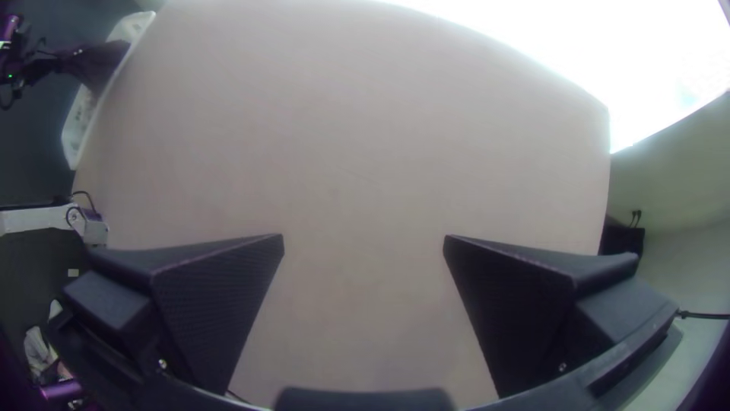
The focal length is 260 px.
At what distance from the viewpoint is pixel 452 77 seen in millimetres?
374

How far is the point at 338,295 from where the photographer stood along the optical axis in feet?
1.033

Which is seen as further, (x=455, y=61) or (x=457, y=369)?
(x=455, y=61)

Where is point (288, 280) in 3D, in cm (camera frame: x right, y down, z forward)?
(-10.4, 14.3, 32.2)

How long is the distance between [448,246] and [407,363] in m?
0.297

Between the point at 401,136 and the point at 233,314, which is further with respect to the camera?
the point at 401,136

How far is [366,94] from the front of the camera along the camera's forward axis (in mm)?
374

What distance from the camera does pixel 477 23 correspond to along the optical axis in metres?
0.398

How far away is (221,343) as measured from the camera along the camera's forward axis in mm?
57

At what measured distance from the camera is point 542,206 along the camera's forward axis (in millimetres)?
323

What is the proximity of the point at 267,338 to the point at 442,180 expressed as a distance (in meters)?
0.337

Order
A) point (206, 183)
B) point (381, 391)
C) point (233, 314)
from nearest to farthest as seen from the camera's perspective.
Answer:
1. point (233, 314)
2. point (381, 391)
3. point (206, 183)

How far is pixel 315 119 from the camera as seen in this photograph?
369 millimetres

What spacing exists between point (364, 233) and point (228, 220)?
201 millimetres

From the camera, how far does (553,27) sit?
388 millimetres

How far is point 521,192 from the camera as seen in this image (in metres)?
0.330

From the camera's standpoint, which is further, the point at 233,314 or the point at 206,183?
the point at 206,183

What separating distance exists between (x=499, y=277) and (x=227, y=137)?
41.1cm

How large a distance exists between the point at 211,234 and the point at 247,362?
0.692 feet

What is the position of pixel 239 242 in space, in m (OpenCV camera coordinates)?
(-0.041, 0.022, 0.076)

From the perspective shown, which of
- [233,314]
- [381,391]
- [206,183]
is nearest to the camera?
[233,314]

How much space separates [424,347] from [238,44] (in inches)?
23.49

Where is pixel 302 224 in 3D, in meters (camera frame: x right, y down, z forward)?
(-0.085, 0.066, 0.338)
